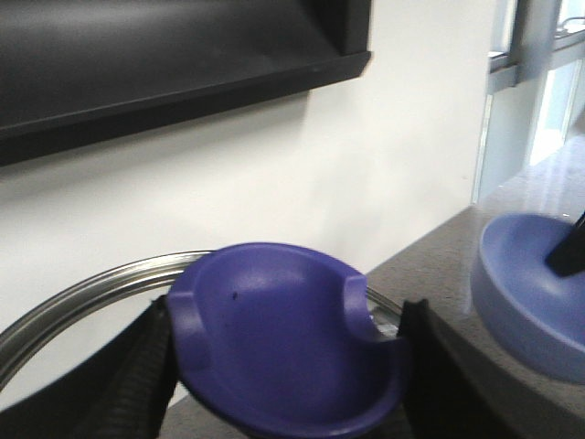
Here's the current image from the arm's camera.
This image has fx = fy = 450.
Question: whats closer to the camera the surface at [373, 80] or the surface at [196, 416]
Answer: The surface at [196, 416].

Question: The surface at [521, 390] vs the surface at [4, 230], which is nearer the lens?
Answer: The surface at [521, 390].

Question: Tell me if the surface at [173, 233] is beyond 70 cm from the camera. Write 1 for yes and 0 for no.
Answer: 0

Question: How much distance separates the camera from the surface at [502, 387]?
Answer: 7.5 cm.

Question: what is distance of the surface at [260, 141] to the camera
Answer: 44.8 cm.

